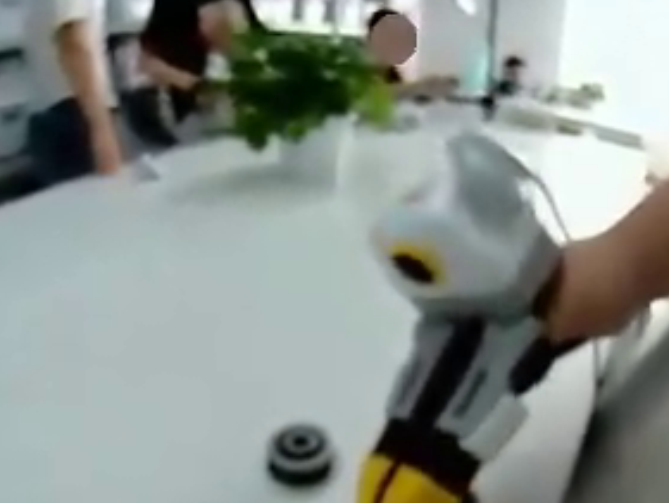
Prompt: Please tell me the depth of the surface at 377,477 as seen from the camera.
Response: Close to 0.219 m.

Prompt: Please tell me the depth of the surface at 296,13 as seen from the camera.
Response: Close to 3.242 m.

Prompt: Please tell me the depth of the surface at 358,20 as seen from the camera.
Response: Close to 3.756 m.

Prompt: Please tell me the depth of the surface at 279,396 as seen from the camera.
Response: Close to 0.373 m.

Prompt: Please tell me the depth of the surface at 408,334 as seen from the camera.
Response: Close to 0.455 m.

